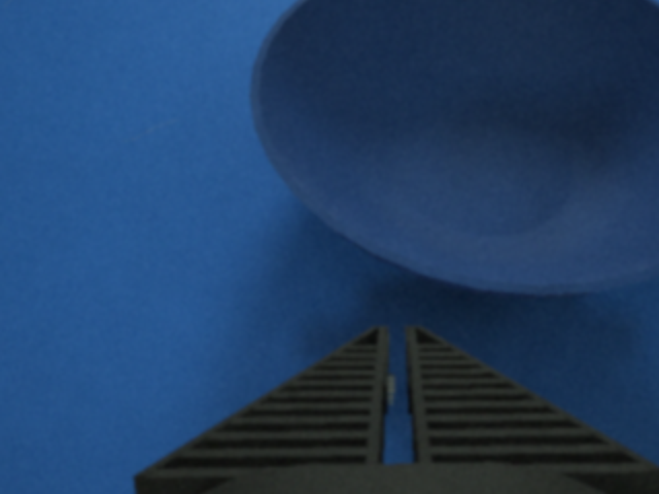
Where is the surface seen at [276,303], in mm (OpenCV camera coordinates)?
(-17, 19, 212)

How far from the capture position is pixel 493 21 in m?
0.259

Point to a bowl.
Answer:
(505,122)

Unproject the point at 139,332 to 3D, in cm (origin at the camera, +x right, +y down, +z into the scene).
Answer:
(-6.2, 2.7, 20.9)

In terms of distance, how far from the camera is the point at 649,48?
0.742ft

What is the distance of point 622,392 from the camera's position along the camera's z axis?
18.7 centimetres

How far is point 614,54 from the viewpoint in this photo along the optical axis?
9.34 inches

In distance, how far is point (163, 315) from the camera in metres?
0.212

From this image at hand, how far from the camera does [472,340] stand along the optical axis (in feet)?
0.656

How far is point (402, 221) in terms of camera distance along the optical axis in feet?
0.729

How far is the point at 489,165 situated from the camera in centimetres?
23.7
